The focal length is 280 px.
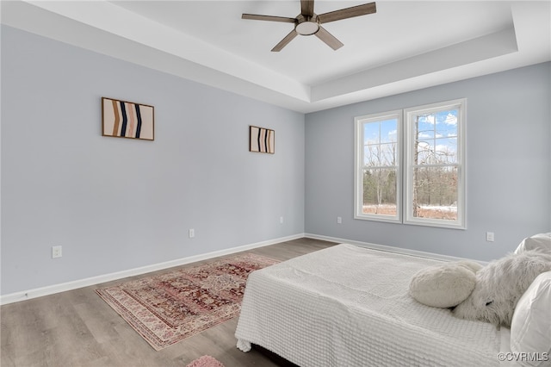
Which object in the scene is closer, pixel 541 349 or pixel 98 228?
pixel 541 349

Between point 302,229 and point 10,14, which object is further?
point 302,229

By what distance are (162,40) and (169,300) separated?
106 inches

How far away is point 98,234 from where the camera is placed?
3123mm

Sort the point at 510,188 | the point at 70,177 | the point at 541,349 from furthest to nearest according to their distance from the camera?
the point at 510,188 > the point at 70,177 > the point at 541,349

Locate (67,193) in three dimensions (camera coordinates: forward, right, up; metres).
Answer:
(2.92, -2.18, -0.10)

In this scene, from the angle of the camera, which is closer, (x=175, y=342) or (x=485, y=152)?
(x=175, y=342)

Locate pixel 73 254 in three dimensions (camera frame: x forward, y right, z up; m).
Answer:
(2.96, -2.15, -0.76)

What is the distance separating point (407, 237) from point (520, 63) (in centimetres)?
267

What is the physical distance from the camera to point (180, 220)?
12.6 feet

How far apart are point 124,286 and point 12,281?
3.12ft

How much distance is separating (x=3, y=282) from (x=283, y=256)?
315 centimetres

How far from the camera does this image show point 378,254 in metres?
2.46

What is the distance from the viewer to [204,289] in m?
2.91

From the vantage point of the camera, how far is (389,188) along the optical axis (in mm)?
4715

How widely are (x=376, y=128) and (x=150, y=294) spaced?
423 cm

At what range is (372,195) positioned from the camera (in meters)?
4.93

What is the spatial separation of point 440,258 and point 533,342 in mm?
3524

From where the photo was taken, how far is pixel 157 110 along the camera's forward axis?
3.61m

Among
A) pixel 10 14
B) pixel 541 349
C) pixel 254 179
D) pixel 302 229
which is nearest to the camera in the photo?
pixel 541 349

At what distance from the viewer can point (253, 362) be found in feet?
5.80

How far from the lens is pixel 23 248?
2.68 m

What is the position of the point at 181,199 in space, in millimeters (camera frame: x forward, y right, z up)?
(3850, -1306, -221)
